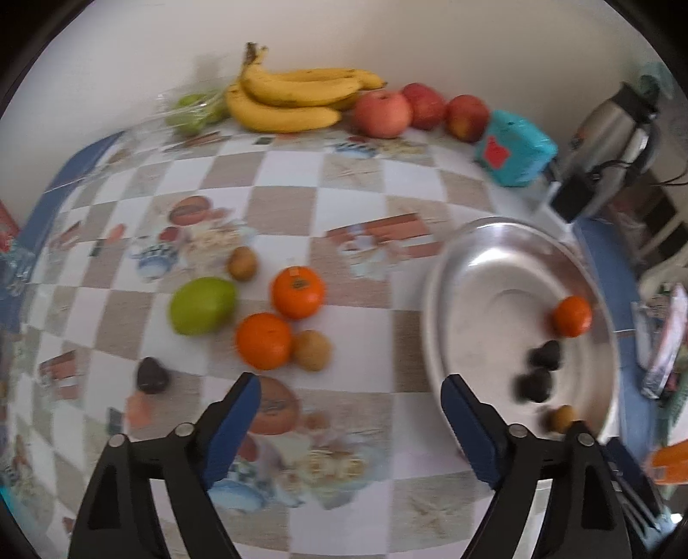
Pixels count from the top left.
Distance of the steel plate at (469, 258) from the lens?
[A] 38 cm [B] 21 cm
B
Tell me the distance from the viewpoint to the dark fruit at (152, 375).
[A] 14 cm [B] 21 cm [C] 47 cm [D] 31 cm
A
Is the green fruit at (202, 305) less than 9 cm away from where the picture was taken?
[A] No [B] Yes
A
does the camera sit more than 8 cm from the spot at pixel (193, 415)
[A] Yes [B] No
A
Roughly how far is the steel plate at (469, 258) from the green fruit at (202, 305) in the actual scene?
[A] 58 cm [B] 35 cm [C] 21 cm [D] 96 cm
C
